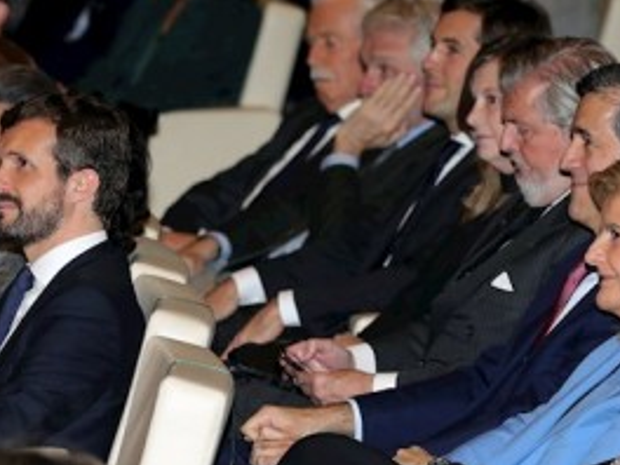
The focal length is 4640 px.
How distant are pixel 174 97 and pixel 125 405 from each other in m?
5.64

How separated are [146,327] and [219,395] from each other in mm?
827

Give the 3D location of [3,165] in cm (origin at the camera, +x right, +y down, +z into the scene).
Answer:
(-50, -11, 750)

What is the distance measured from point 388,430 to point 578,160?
586 millimetres

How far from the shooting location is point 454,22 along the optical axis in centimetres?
936

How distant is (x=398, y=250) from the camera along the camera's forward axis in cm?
936

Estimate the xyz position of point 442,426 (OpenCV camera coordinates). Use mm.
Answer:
(220, 321, 7693)

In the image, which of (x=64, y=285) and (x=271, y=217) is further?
(x=271, y=217)

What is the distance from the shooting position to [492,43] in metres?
8.64

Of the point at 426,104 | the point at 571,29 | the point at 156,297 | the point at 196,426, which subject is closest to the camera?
the point at 196,426

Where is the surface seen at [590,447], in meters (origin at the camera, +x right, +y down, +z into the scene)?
(0.40, 0.31, 6.71)

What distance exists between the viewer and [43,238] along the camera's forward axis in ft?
24.4

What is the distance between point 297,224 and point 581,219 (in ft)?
9.46

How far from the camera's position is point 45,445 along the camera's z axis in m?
7.05

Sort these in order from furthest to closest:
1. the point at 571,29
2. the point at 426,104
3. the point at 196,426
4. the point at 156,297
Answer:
the point at 571,29
the point at 426,104
the point at 156,297
the point at 196,426

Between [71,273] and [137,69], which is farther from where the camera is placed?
[137,69]

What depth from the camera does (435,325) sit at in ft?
27.2

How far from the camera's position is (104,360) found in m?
7.16

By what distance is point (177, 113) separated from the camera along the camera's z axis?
12.2 meters

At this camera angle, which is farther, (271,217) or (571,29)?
(571,29)

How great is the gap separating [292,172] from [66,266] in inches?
126

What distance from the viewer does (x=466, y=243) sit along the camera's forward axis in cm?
856

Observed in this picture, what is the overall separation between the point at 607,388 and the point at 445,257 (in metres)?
1.88
